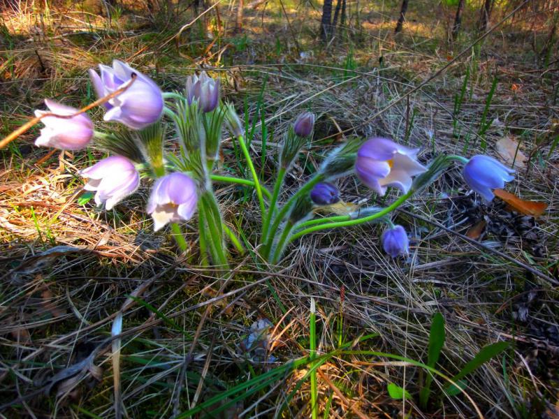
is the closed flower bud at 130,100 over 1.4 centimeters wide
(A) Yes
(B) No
A
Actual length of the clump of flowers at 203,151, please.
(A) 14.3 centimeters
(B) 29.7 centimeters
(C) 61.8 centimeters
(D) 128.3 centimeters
B
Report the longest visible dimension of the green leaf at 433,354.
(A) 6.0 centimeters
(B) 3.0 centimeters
A
